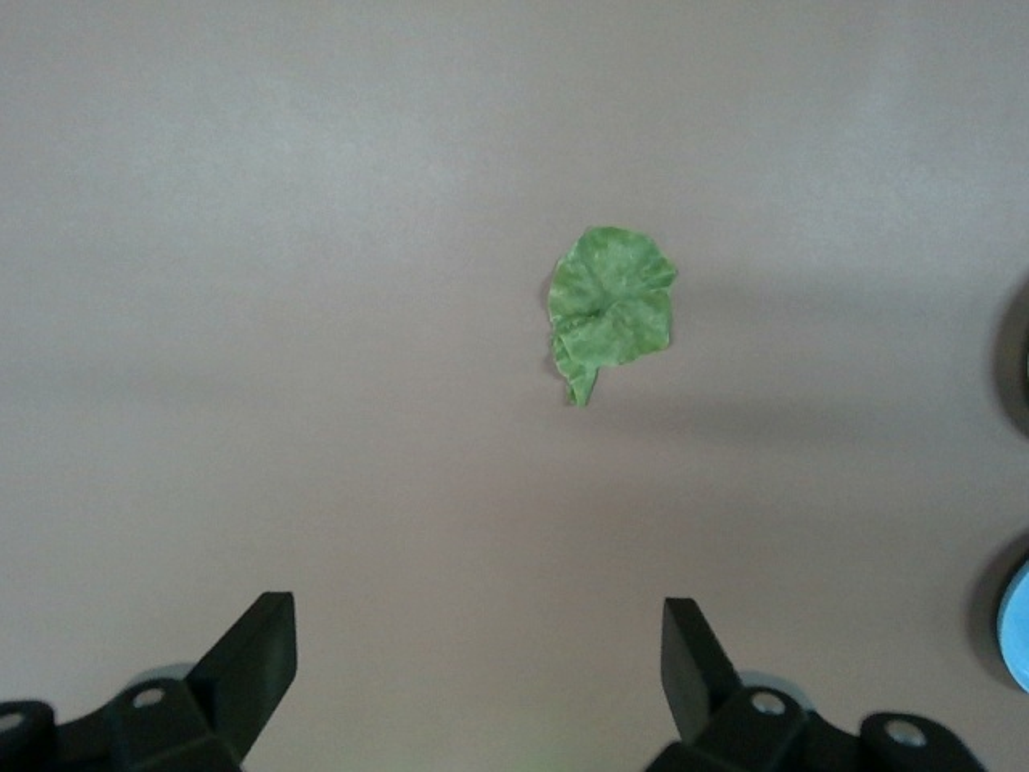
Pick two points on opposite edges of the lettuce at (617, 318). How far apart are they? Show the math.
Actual size ≈ 10.0 cm
Endpoints: (549, 313), (671, 322)
Apparent size = √((671 − 549)² + (322 − 313)²) = 122 px
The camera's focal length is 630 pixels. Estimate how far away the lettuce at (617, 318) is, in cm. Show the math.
Depth = focal length × actual size ÷ apparent size = 630 × 10.0 ÷ 122 = 51.6 cm
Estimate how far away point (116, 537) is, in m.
0.57
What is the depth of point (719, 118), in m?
0.48
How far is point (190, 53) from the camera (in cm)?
47.1
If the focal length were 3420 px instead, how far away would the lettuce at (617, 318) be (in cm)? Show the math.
Depth = focal length × actual size ÷ apparent size = 3420 × 10.0 ÷ 122 = 280.3 cm
